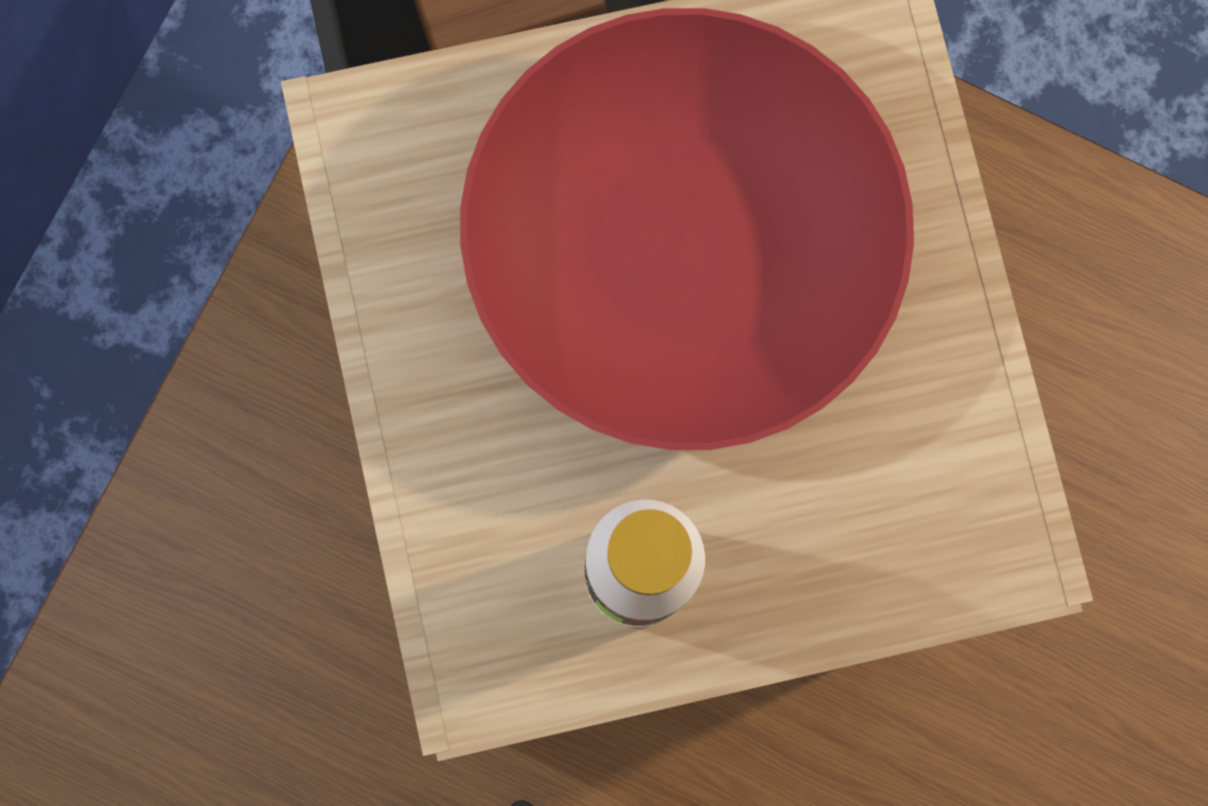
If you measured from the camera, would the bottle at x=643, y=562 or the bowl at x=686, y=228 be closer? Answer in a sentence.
That's the bottle.
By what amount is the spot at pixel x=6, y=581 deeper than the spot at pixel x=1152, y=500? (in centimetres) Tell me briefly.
Close to 58.3 cm.
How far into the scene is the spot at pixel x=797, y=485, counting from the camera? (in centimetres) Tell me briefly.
Estimated at 80.4 cm.
